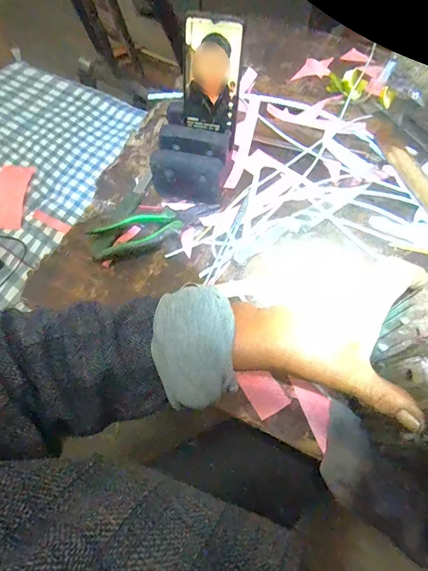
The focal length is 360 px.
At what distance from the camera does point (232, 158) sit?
589 mm

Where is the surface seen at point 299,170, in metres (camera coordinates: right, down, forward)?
(0.138, -0.185, 0.573)

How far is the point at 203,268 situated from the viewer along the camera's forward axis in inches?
20.26

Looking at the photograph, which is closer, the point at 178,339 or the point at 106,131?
the point at 178,339

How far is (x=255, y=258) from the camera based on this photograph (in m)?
0.518

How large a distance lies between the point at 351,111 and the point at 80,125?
650 mm

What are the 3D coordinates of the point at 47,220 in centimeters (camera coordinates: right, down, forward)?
(-36.9, -14.4, 78.9)

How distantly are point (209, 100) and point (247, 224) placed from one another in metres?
0.180

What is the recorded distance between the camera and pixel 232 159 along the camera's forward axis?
0.589 meters

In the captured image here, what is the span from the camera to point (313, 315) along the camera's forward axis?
502mm

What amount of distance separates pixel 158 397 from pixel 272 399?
0.610 feet

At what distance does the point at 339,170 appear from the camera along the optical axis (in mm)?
574

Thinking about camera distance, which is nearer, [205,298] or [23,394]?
[23,394]

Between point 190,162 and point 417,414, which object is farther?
point 190,162

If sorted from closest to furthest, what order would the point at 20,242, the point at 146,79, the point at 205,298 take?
the point at 205,298
the point at 20,242
the point at 146,79

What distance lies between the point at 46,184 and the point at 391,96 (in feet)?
2.427

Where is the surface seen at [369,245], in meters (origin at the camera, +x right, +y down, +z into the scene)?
(0.230, -0.059, 0.526)

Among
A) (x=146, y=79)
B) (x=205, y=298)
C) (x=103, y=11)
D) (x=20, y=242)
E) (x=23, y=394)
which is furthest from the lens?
(x=146, y=79)

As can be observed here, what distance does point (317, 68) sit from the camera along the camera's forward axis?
669mm

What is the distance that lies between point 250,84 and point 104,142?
0.411 metres

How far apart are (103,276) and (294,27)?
0.657 meters

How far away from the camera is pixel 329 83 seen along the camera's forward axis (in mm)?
644

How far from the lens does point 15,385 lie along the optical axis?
0.251 meters
